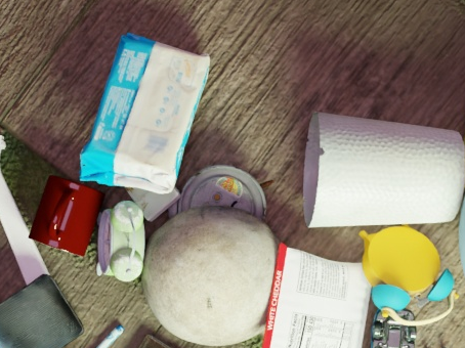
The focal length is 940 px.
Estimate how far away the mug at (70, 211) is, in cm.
113.7
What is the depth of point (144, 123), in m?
1.091
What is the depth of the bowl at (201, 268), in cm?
109.1
